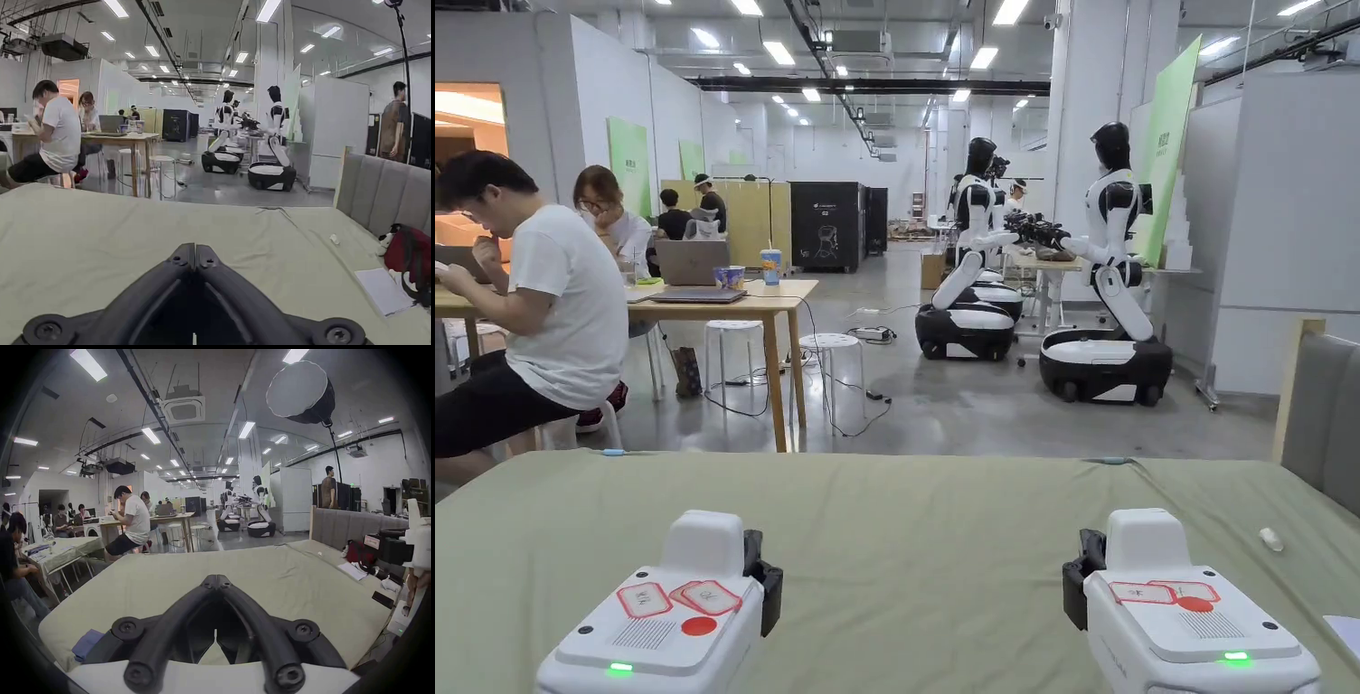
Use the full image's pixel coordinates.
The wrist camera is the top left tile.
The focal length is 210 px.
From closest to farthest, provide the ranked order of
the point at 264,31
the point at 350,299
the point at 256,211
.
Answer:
the point at 350,299, the point at 256,211, the point at 264,31

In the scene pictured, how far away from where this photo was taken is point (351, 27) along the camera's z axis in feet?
17.05

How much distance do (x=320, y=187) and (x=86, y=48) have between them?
7.93 meters

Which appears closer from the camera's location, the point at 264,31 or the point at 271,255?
the point at 271,255

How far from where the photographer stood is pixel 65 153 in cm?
142.3

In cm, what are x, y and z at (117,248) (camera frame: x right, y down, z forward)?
(-33.1, 26.7, 64.0)

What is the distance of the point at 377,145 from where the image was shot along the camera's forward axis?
359.1cm

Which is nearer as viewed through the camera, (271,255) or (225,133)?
(271,255)

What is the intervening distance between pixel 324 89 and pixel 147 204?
296.7 cm

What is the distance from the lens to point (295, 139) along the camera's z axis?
340.8 cm

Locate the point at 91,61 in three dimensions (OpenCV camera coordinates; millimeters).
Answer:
(-4200, -3705, 5588)

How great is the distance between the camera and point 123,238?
2.326 ft

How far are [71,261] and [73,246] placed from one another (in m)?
0.09

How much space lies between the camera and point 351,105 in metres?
2.73

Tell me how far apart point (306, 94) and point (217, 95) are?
5148 millimetres

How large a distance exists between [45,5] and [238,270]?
313.43 inches

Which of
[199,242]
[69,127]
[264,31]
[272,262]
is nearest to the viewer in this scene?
[272,262]

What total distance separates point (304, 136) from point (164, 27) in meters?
7.01

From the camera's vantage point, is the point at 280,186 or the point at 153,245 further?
the point at 280,186

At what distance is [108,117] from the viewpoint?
2068 mm

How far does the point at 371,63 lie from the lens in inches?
222.63

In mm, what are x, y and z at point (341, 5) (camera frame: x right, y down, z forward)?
(3919, -4809, 4179)

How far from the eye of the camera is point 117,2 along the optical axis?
9.711ft
